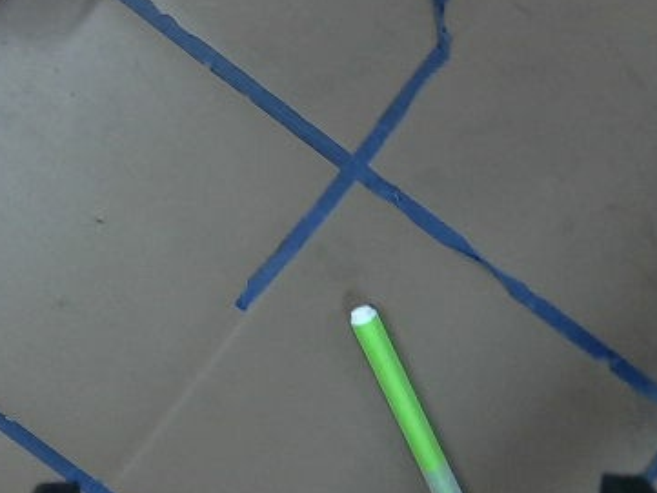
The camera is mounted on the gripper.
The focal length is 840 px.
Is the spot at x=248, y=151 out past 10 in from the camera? yes
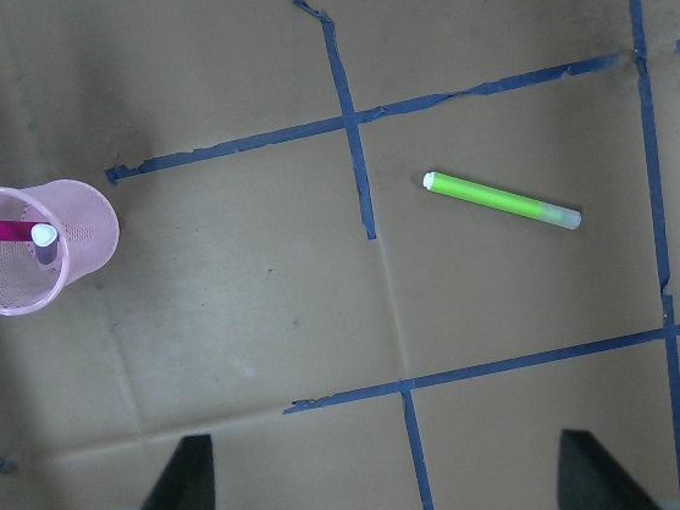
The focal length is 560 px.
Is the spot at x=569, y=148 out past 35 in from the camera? no
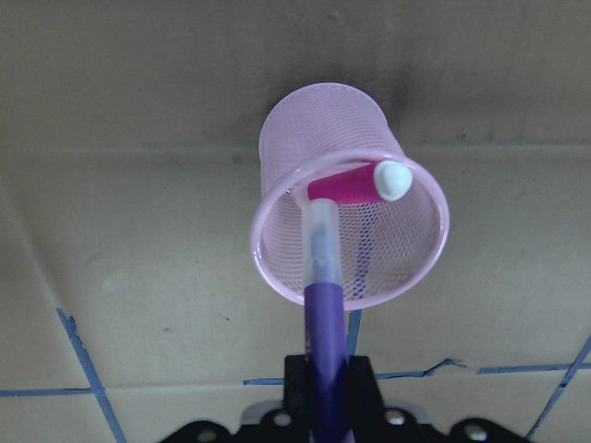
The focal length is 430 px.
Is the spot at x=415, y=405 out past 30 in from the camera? no
